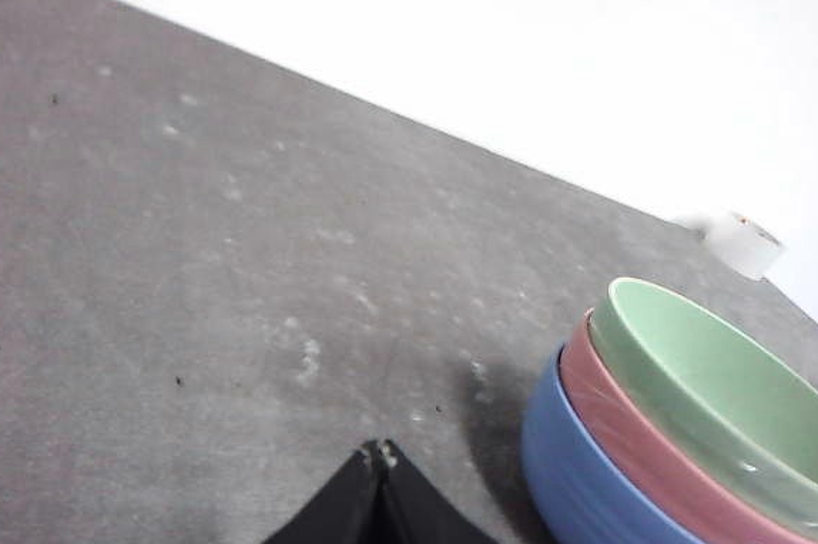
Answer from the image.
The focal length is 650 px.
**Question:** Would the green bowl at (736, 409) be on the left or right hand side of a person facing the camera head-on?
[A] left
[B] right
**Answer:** A

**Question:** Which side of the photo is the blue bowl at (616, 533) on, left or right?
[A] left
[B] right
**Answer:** B

